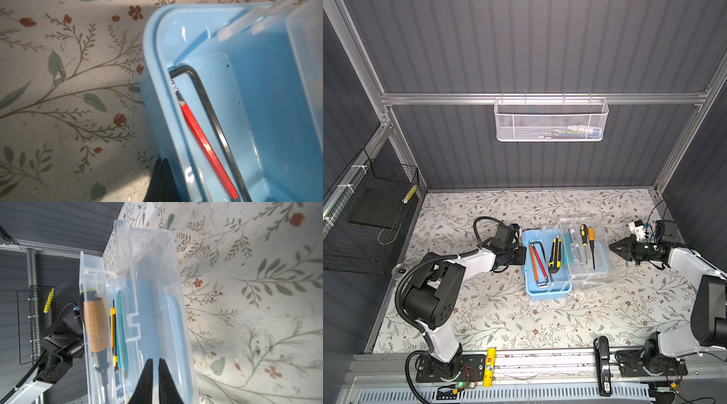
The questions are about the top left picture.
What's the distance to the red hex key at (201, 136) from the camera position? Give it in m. 0.124 m
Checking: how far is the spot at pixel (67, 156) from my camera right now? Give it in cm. 9.5 cm
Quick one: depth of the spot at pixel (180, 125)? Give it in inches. 2.5 in
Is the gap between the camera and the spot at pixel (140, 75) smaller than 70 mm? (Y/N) N
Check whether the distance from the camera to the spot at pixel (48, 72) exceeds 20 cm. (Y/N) N
